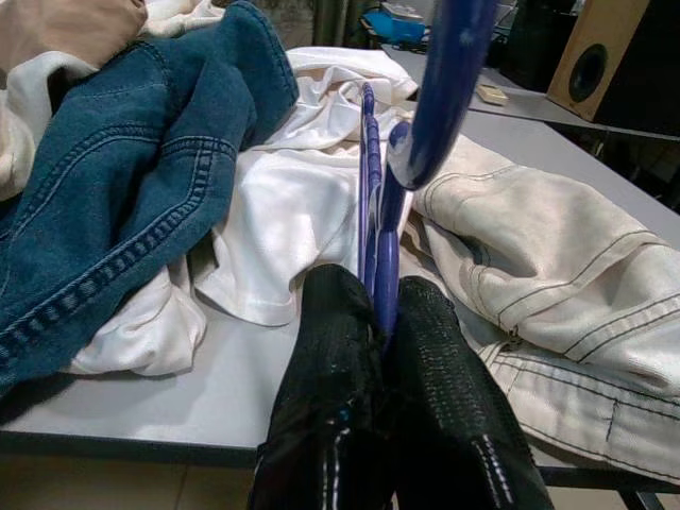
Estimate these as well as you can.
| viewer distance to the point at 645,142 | 87.5 cm |
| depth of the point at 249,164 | 26.6 cm |
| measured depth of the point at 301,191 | 26.4 cm |
